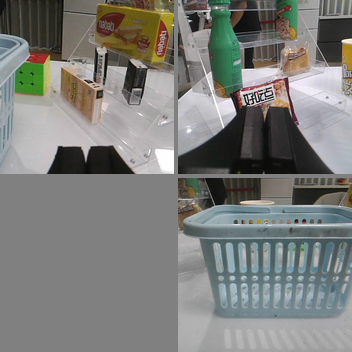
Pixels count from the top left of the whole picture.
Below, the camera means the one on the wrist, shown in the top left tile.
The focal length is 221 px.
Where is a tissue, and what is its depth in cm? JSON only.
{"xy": [135, 82], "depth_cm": 39.7}
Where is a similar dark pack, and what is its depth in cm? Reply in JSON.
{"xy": [101, 63], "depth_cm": 47.6}
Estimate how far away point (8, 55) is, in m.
0.269
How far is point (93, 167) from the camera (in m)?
0.094
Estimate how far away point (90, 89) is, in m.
0.455
